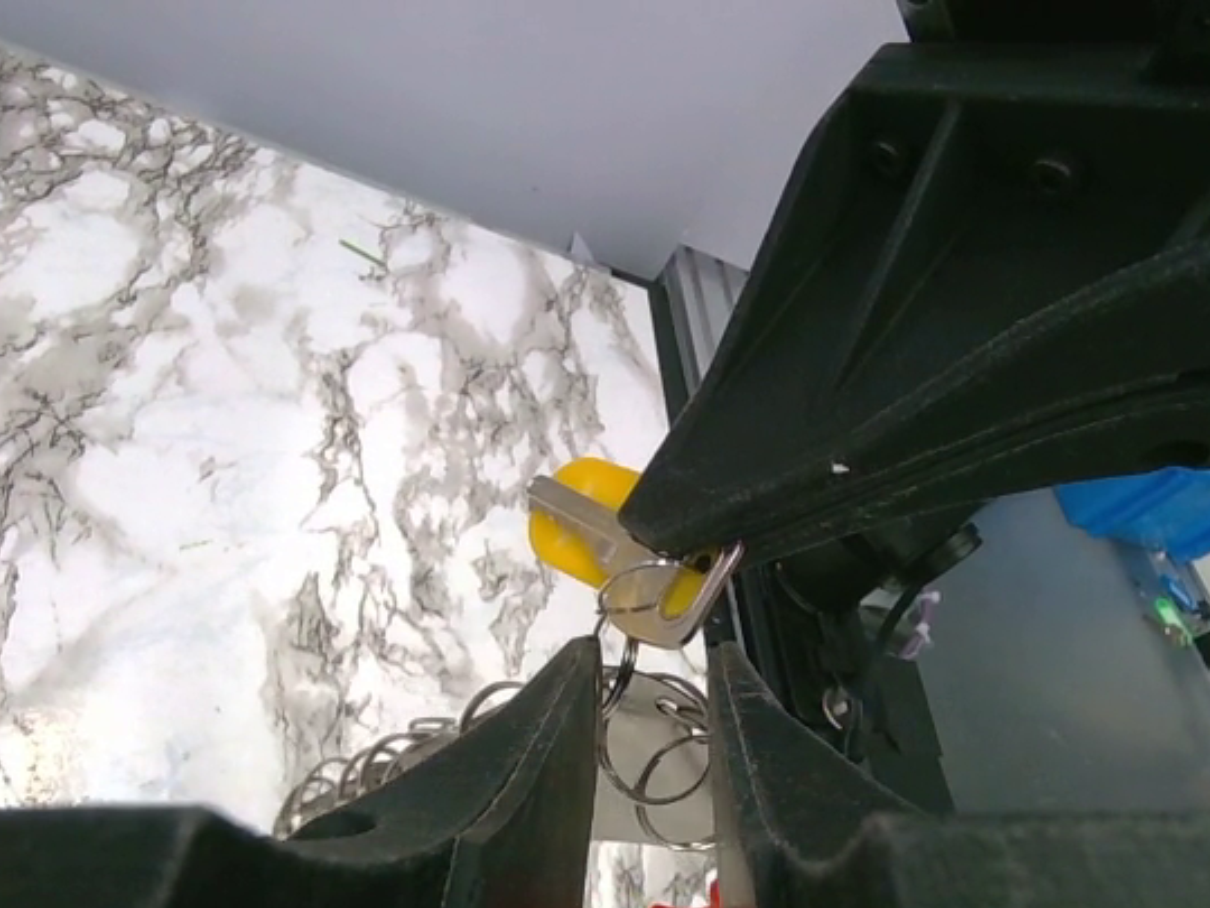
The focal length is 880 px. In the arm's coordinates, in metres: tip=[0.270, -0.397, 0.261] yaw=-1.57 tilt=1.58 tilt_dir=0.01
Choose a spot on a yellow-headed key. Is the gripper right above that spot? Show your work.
Yellow-headed key: at (576, 527)
Going straight down, the gripper lands at: (652, 659)
Offset right in the image ~ -0.016 m
Offset up in the image ~ 0.023 m
Image right, in the arm's axes = (cos(yaw), sin(yaw)) = (cos(-1.57), sin(-1.57)) = (0.001, -1.000)
Image up, in the arm's axes = (-sin(yaw), cos(yaw)) = (1.000, 0.001)
Move = offset right * image right + offset up * image up = -0.016 * (0.001, -1.000) + 0.023 * (1.000, 0.001) = (0.023, 0.016) m
Target = tip + move = (0.270, -0.397) + (0.023, 0.016) = (0.293, -0.381) m
Length of the move = sqrt(0.023**2 + 0.016**2) = 0.028 m
Lined up (within 0.02 m)? 0.028 >= 0.02, so no
